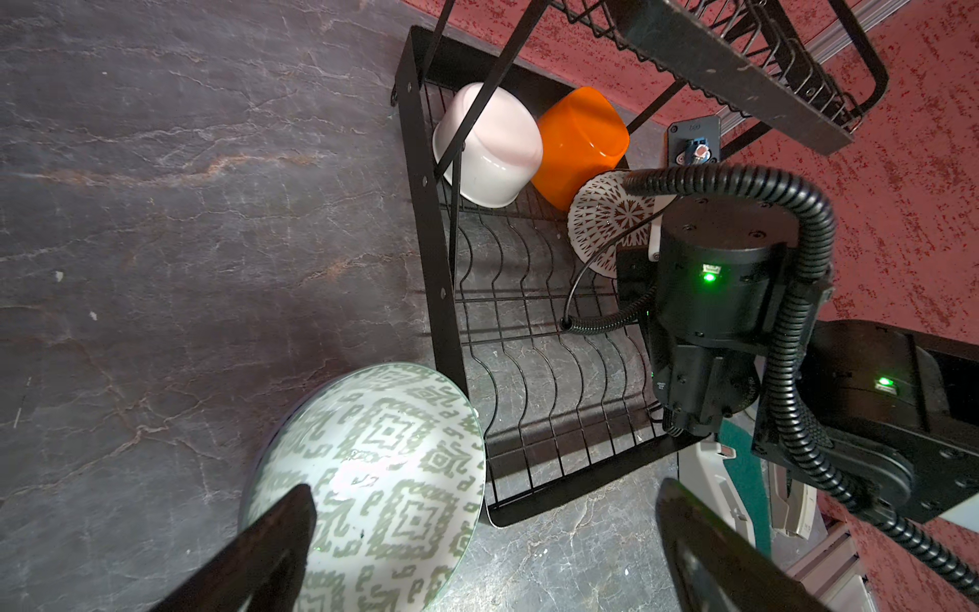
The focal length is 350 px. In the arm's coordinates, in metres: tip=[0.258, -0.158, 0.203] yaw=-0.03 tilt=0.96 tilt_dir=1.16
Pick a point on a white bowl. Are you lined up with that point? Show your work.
White bowl: pixel (379, 440)
Where the gripper would land if lowered straight down: (379, 482)
Error right in the picture ≈ -0.005 m
Error up in the picture ≈ 0.020 m
Picture right, in the arm's axes = (cos(yaw), sin(yaw)) = (cos(-0.03), sin(-0.03)) = (1.000, -0.030)
Picture up, in the arm's axes = (-sin(yaw), cos(yaw)) = (0.030, 1.000)
Move = error right × picture right + error up × picture up = -0.005 × (1.000, -0.030) + 0.020 × (0.030, 1.000) = (-0.004, 0.020) m
Goal = tip + move = (0.258, -0.158) + (-0.004, 0.020) = (0.254, -0.138) m
Distance to move = √((-0.004)² + 0.020²) = 0.02040 m
Lined up (within 0.02 m)? 0.02040 ≥ 0.02, so no
